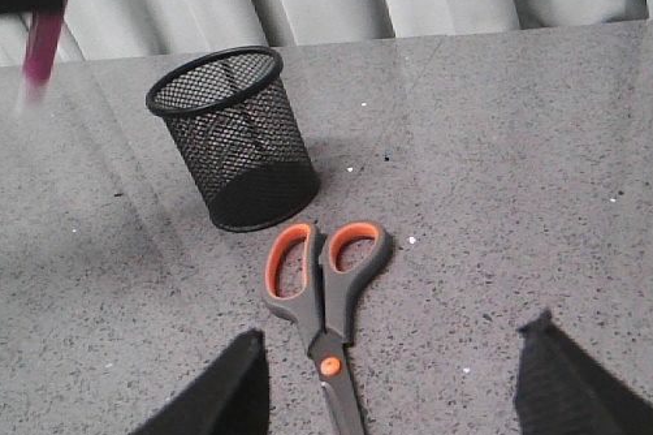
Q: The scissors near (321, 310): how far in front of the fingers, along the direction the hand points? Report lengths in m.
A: 0.205m
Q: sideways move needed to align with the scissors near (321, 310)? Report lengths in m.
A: left: 0.039m
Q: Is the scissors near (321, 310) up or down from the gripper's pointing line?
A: down
